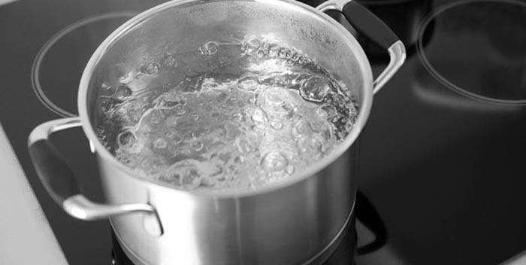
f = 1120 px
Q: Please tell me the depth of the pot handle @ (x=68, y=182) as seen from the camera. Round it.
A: Close to 75 centimetres.
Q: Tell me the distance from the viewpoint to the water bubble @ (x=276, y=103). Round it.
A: Roughly 86 centimetres.
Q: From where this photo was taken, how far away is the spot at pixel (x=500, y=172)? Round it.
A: Roughly 88 centimetres from the viewpoint.
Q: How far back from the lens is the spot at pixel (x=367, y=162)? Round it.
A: Around 89 centimetres.
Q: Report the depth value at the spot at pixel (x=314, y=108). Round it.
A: It's about 85 centimetres away.
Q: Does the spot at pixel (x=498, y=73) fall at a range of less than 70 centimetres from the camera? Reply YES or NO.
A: NO
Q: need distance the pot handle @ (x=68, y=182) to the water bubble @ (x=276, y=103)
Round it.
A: Straight line: 18 centimetres.
